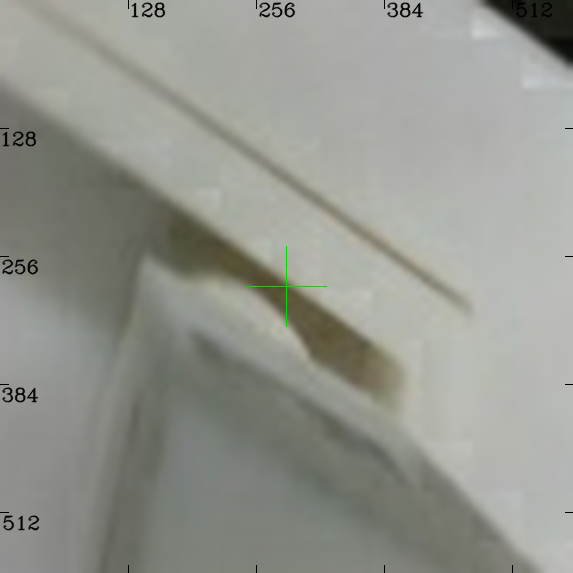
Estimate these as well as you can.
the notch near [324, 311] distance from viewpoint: 5.1 in.
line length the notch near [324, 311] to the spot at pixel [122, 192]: 1.4 in.
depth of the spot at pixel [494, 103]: 5.0 in.
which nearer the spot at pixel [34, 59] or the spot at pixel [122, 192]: The spot at pixel [34, 59].
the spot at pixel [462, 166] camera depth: 5.0 in.
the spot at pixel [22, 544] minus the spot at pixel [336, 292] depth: 0.9 in.
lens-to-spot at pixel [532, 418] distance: 5.1 in.
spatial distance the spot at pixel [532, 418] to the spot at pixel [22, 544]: 2.9 in.
